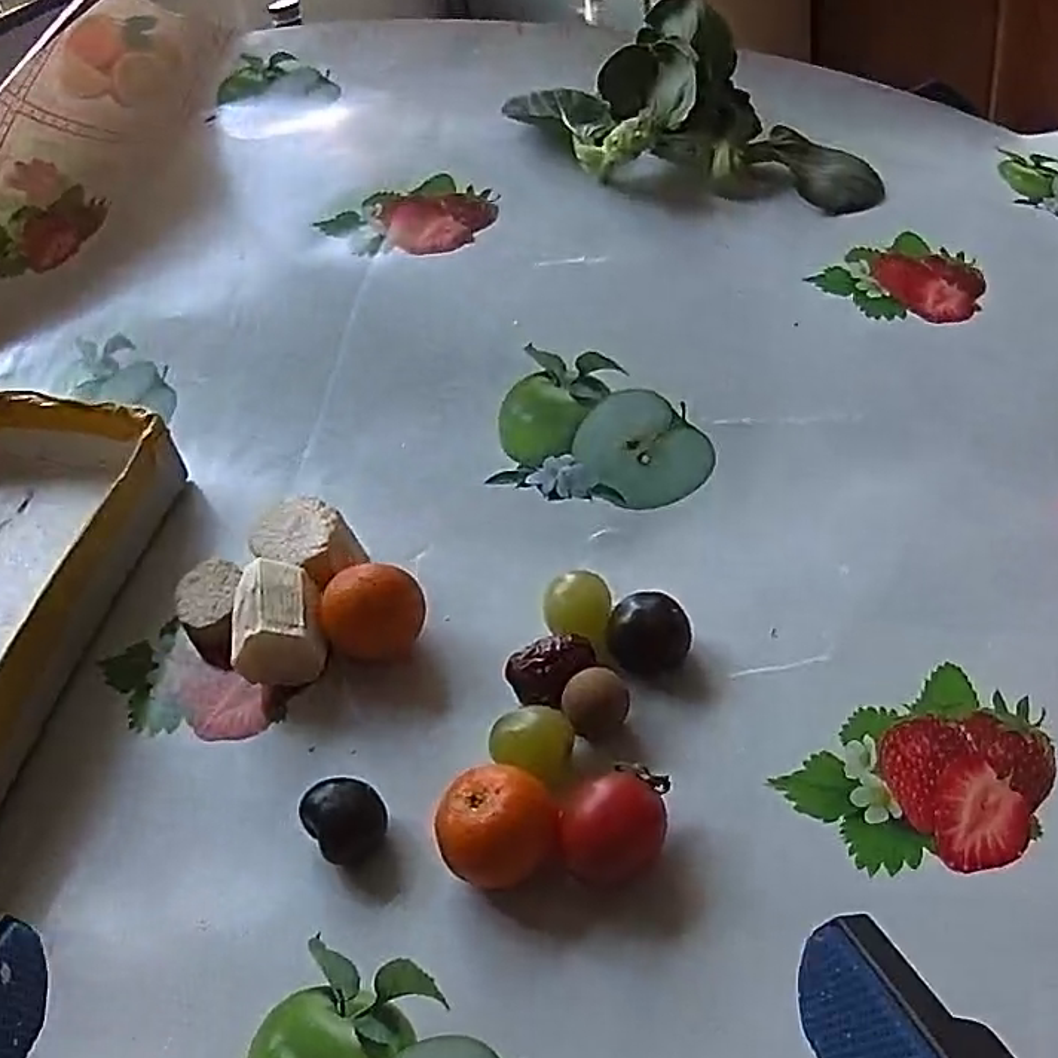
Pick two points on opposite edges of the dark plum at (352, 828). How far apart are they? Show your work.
True size ≈ 2.8 cm
Opposite edges: (320, 781), (372, 857)
Apparent size = √((372 - 320)² + (857 - 781)²) = 92 px
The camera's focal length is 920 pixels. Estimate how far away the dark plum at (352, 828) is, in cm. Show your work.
Distance from the camera = focal length × true size / apparent size = 920 × 2.8 / 92 = 28.0 cm
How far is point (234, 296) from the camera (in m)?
0.447
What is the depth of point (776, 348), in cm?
36.8
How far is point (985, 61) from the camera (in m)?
1.404
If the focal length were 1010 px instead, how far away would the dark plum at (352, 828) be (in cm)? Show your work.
Distance from the camera = focal length × true size / apparent size = 1010 × 2.8 / 92 = 30.7 cm
